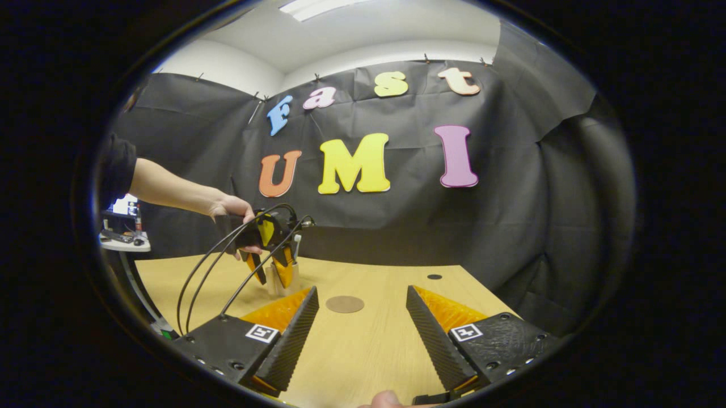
> What is the distance between the camera and point [390, 122] (cm)? Format: JSON
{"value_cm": 79.6}
> What is the distance between the camera and point [292, 127] (cm)? Format: JSON
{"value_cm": 100.8}
> What is the distance between the camera and point [484, 258] (cm)? Format: JSON
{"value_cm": 61.8}
